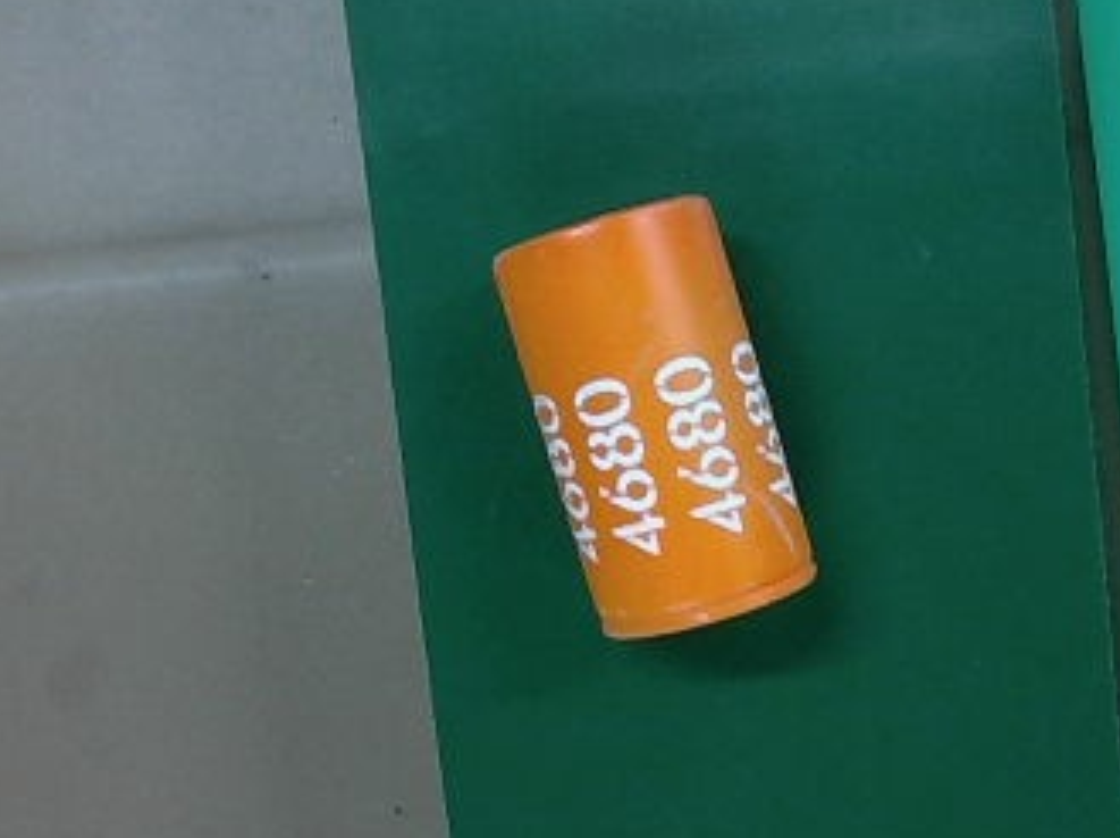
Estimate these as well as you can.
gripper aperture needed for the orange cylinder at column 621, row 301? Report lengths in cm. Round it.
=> 5
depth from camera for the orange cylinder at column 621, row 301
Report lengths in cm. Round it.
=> 30
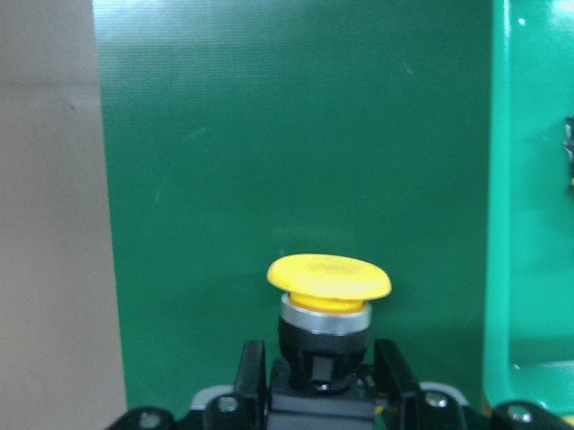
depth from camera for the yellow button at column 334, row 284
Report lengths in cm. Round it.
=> 14
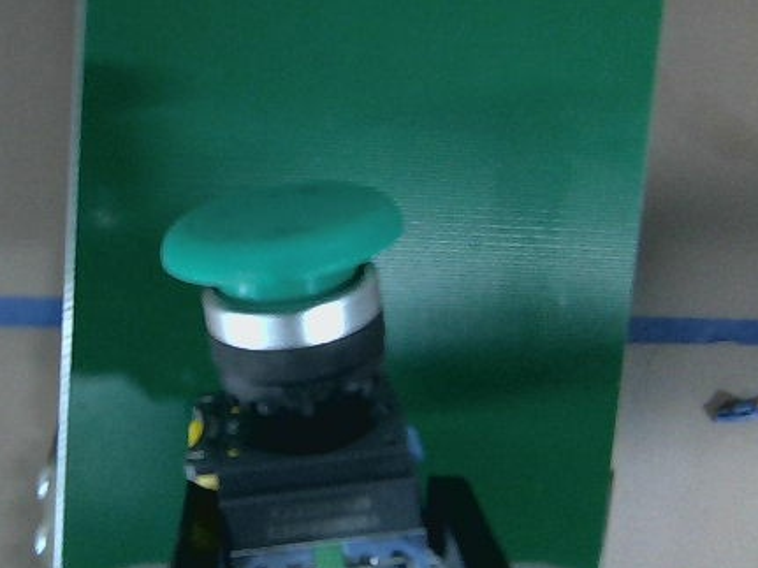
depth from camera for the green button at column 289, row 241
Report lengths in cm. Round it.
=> 14
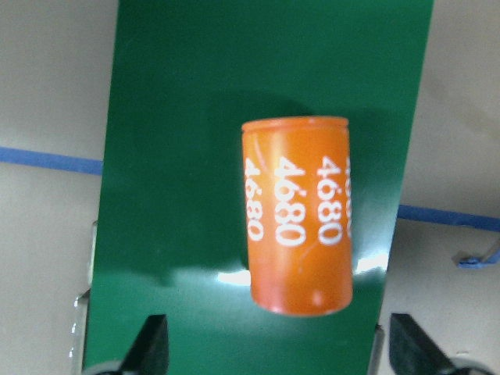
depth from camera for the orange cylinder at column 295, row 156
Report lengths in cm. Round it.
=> 13
